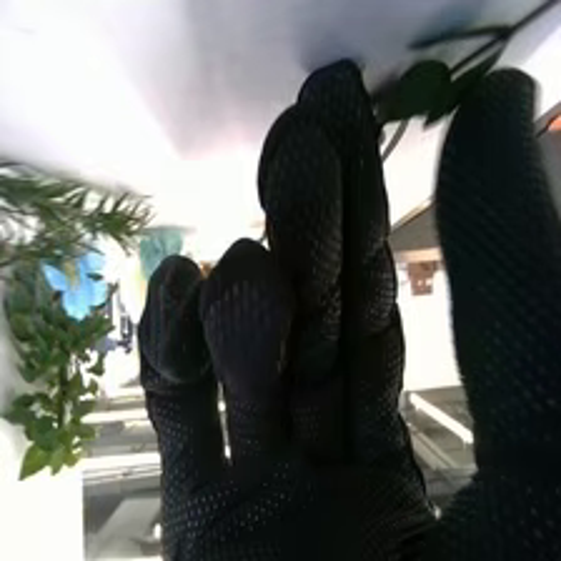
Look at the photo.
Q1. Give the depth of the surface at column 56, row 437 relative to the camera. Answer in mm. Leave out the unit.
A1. 2789

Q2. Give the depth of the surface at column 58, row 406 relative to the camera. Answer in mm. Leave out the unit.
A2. 2824

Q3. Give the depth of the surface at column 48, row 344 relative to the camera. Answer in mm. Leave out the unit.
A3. 2677

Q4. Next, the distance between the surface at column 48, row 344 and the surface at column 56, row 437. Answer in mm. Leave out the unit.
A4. 545

